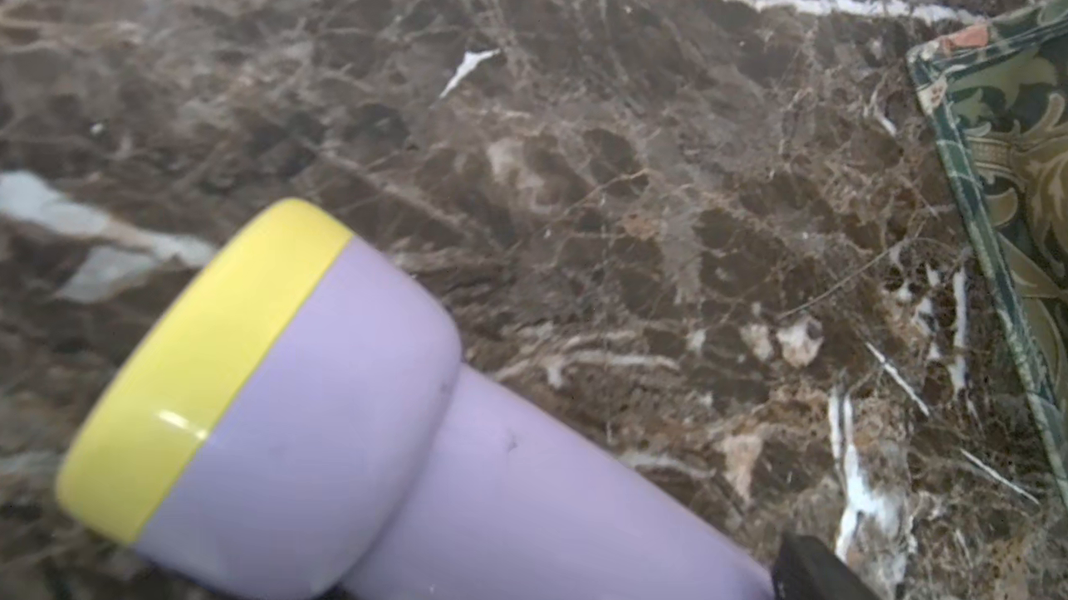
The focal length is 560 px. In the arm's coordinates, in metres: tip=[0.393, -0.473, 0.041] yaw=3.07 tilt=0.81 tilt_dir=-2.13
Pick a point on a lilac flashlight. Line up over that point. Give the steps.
Lilac flashlight: pixel (453, 490)
Spot straight below the gripper: (554, 570)
Error right in the picture ≈ -0.023 m
Error up in the picture ≈ 0.015 m
Picture right, in the arm's axes = (cos(yaw), sin(yaw)) = (cos(3.07), sin(3.07)) = (-0.997, 0.072)
Picture up, in the arm's axes = (-sin(yaw), cos(yaw)) = (-0.072, -0.997)
Move = error right · picture right + error up · picture up = -0.023 · (-0.997, 0.072) + 0.015 · (-0.072, -0.997) = (0.022, -0.017) m
Target = tip + move = (0.393, -0.473) + (0.022, -0.017) = (0.415, -0.490) m
Distance to move = √(0.022² + (-0.017)²) = 0.028 m
Lined up already (within 0.02 m)? 0.028 ≥ 0.02, so no
